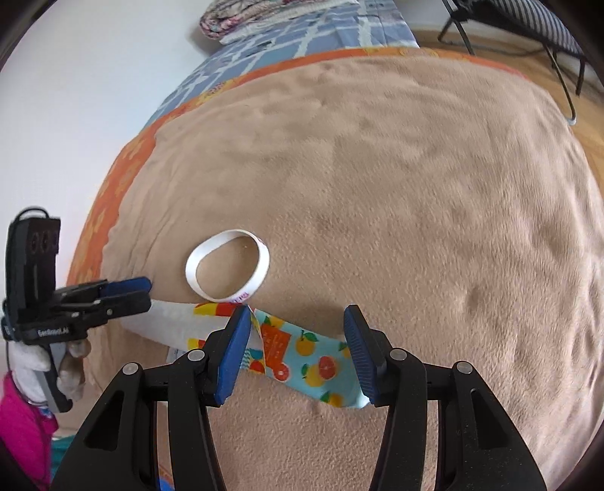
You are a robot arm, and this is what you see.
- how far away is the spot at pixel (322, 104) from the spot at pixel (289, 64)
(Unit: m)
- Best guess: 0.207 m.
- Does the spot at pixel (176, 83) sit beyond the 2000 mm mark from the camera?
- No
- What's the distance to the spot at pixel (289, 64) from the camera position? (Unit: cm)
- 30.4 cm from the camera.
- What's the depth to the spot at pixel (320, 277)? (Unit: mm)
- It's about 140 mm away.
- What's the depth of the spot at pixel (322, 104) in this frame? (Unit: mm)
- It's roughly 199 mm from the lens.
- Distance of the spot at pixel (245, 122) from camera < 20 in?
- Yes
